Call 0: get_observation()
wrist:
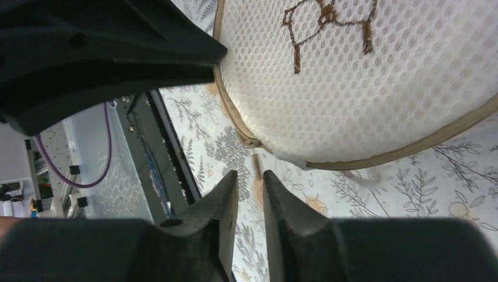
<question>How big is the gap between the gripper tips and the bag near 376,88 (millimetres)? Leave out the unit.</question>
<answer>80</answer>
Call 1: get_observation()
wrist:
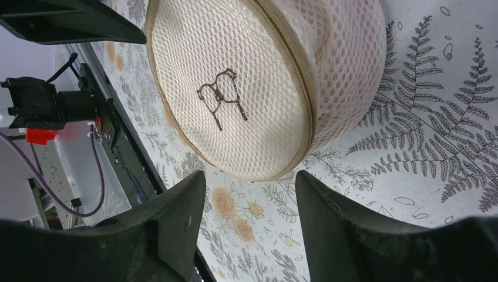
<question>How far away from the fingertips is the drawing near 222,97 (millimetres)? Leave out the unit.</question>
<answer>70</answer>
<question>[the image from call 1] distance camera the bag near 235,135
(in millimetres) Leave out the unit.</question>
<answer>197</answer>
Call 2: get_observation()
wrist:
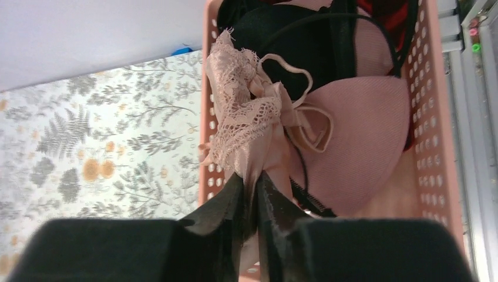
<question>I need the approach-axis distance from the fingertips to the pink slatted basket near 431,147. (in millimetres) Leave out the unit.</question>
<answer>44</answer>
